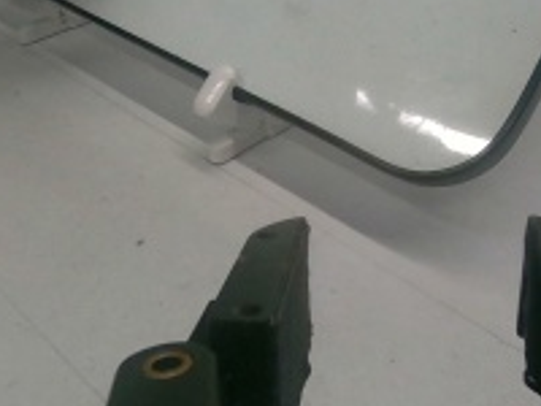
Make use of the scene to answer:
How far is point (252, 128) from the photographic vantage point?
0.255m

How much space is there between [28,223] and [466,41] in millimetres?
177

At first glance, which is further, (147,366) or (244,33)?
(244,33)

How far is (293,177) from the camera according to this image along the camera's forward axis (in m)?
0.244

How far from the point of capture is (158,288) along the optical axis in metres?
0.209

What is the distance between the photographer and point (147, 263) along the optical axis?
219mm

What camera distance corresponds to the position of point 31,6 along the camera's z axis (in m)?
0.348

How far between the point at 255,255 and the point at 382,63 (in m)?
0.133

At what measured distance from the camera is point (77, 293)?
21.2cm

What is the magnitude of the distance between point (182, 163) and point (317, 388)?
12.4 cm

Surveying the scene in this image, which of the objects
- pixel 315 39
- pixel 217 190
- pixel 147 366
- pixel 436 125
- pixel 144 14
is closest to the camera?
pixel 147 366

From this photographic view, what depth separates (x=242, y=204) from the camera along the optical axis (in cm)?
23.6

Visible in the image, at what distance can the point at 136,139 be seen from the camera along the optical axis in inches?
10.93

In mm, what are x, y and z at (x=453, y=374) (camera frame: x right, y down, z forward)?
(54, 51, 167)

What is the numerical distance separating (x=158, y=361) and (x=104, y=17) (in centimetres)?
25.7

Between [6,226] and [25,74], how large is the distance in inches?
4.73

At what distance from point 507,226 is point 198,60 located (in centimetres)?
14.3

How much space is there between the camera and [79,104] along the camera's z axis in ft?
1.000

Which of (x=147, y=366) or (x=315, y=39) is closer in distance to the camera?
(x=147, y=366)

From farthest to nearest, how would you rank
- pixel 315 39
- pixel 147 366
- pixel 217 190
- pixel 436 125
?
pixel 217 190 → pixel 315 39 → pixel 436 125 → pixel 147 366

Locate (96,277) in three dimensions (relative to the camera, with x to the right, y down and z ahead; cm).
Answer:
(-6.0, 2.6, 21.7)

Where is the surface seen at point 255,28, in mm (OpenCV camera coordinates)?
(-5, -69, 241)

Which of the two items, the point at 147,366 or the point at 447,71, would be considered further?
the point at 447,71
